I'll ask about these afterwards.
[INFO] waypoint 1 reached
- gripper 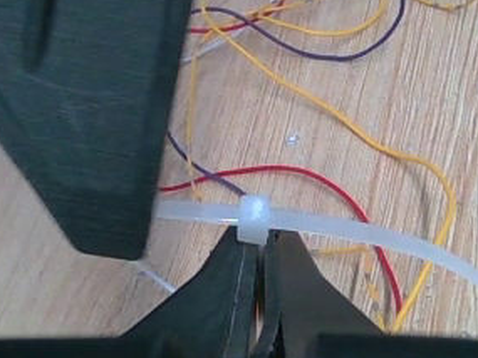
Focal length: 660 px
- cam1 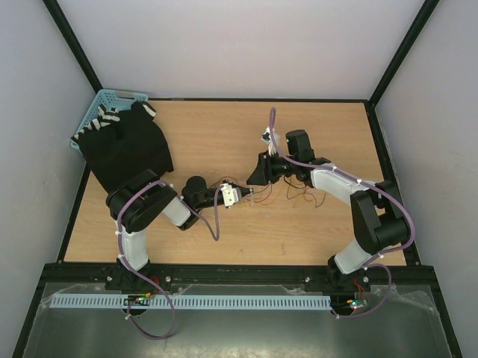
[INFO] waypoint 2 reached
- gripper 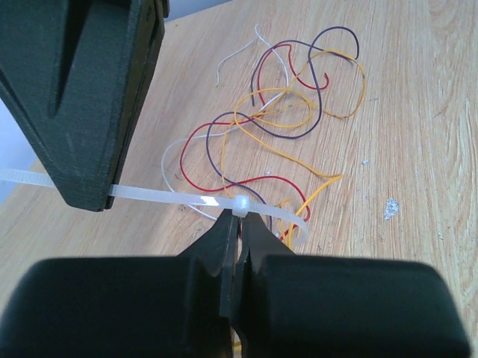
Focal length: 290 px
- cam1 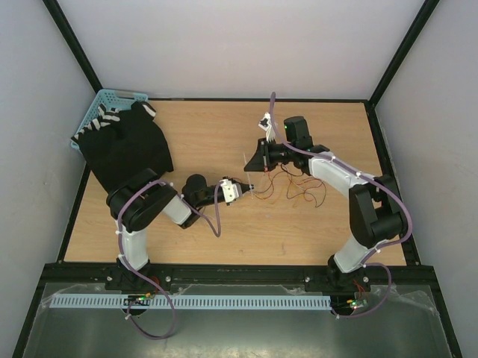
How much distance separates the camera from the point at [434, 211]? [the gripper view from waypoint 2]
0.195 m.
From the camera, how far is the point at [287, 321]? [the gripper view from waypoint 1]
0.087 m.
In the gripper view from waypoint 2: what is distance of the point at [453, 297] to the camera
0.165 m.
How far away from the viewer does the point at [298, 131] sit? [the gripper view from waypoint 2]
0.287 m.
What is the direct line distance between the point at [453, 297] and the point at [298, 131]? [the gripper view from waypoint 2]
0.179 m.
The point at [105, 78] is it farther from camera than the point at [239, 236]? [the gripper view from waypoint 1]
No.
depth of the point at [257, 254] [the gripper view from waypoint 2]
0.083 m.
